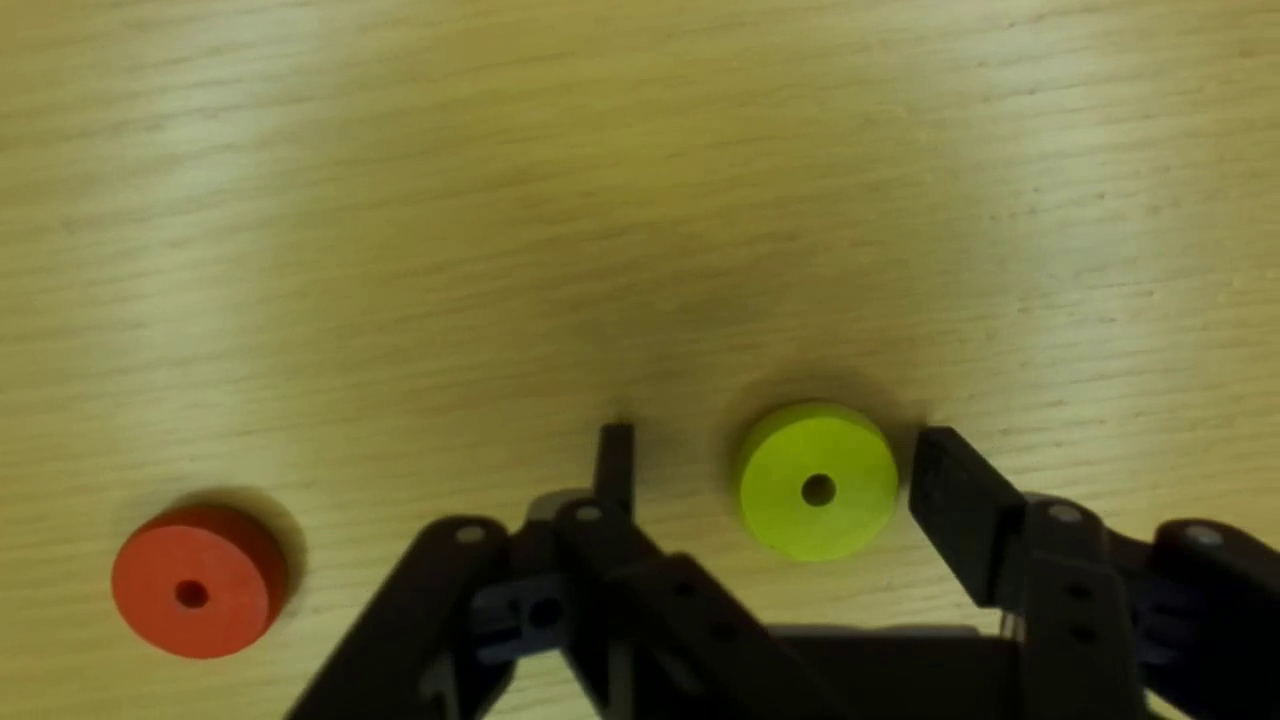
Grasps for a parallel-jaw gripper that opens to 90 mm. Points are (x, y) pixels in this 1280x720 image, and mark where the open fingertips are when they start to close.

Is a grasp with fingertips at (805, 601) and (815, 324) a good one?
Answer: Yes

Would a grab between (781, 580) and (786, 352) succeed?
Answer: Yes

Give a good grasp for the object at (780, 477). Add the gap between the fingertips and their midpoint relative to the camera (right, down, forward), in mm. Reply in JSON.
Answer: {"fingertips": [[693, 525], [924, 414]], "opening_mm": 59, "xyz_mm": [38, 25, 169]}

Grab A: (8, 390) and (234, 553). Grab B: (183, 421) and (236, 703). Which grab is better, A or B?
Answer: B

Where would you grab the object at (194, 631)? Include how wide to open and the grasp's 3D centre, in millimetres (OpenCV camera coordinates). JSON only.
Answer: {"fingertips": [[106, 491], [309, 648]], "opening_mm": 60, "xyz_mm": [-103, 50, 176]}

